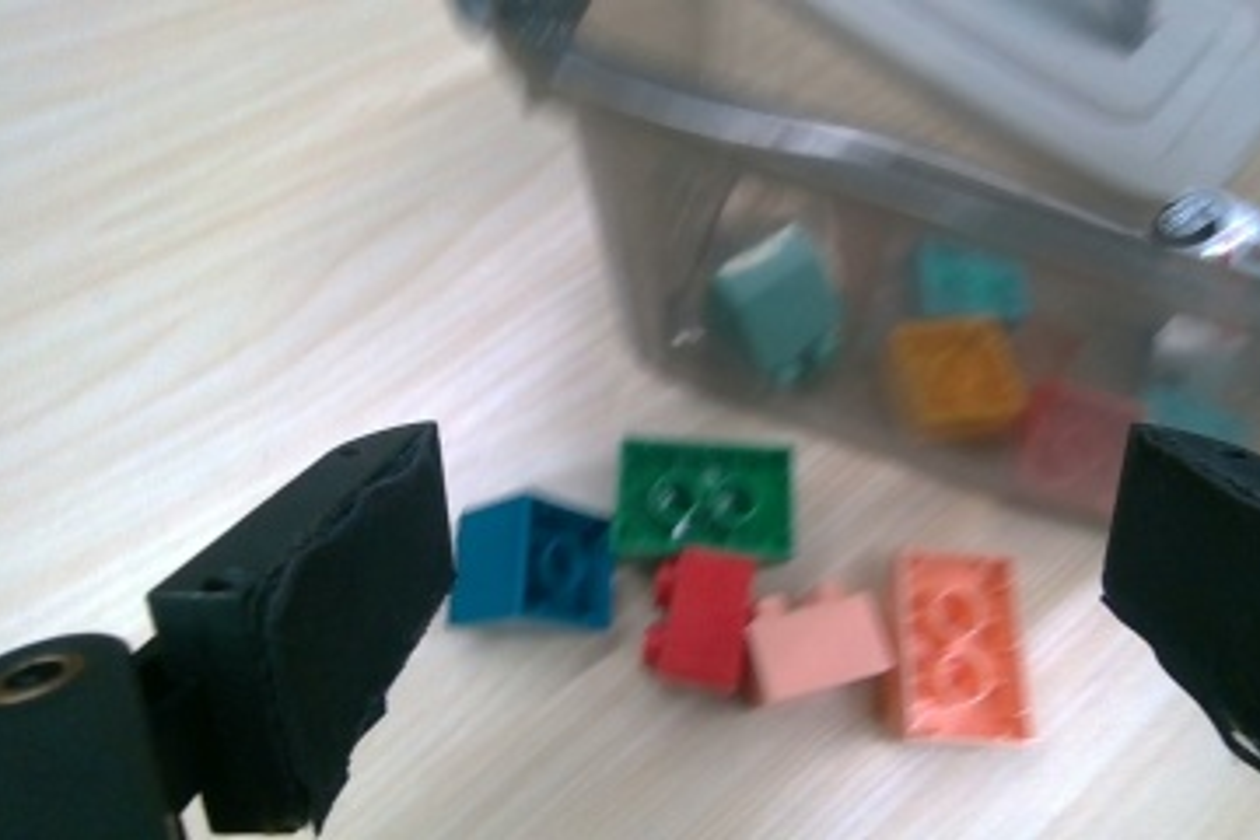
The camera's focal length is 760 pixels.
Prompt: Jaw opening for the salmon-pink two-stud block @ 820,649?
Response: around 2 centimeters

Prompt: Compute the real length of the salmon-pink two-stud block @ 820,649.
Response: around 3 centimeters

